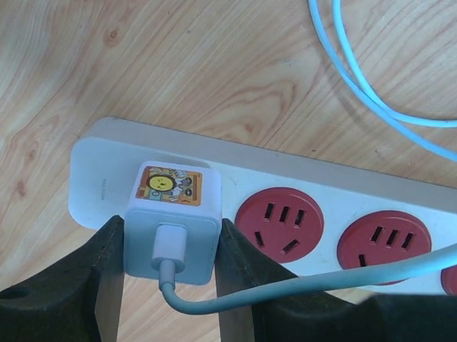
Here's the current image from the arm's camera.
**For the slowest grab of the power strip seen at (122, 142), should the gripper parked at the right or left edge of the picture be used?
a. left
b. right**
b

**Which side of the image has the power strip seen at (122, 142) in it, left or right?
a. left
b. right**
a

